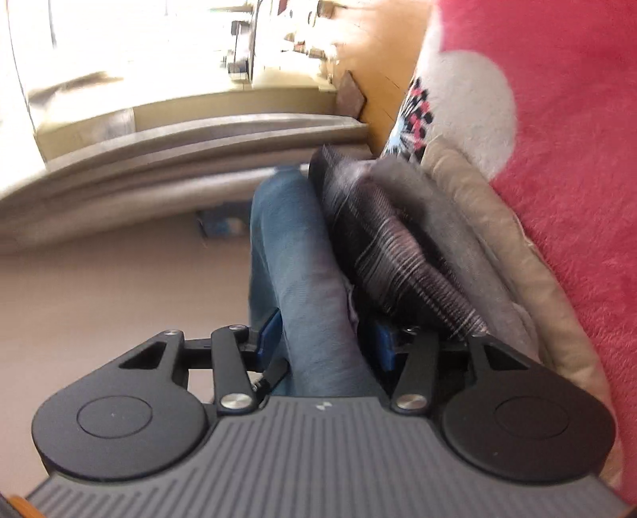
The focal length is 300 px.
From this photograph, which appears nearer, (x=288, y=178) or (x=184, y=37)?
(x=288, y=178)

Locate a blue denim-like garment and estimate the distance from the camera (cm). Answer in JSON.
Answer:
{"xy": [295, 255], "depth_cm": 13.8}

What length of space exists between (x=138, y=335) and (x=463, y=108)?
1.157 metres

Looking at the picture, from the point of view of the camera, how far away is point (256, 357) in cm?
9.0

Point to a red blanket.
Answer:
[577, 159]

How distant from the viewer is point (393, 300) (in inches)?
4.06

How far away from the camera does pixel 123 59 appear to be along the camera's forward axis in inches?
48.75

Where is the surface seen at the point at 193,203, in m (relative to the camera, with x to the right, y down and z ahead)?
(-0.466, -0.161, 0.996)

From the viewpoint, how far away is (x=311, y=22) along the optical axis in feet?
4.885

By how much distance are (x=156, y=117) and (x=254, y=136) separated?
555 mm

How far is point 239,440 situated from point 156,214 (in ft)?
3.764

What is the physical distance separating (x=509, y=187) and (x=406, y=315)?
10.8 cm

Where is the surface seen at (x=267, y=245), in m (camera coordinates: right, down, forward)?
(-0.029, -0.001, 0.155)

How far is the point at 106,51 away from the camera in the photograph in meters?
1.213

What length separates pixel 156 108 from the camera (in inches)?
43.92

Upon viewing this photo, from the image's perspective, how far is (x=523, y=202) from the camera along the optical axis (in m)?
0.139

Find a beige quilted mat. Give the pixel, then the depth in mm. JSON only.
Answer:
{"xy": [502, 239], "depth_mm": 139}

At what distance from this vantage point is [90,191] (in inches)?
36.10

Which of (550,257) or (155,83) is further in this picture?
(155,83)

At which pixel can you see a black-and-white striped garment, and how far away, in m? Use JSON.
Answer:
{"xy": [382, 239], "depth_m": 0.119}

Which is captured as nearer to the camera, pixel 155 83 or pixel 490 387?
pixel 490 387
